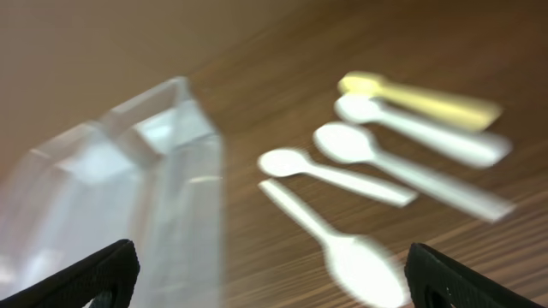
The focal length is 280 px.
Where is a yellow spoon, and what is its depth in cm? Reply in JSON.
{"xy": [467, 112], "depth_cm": 25.0}
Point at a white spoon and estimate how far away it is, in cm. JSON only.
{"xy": [343, 140], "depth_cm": 29.3}
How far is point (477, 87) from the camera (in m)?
0.265
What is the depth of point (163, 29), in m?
0.524
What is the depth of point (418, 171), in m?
0.236
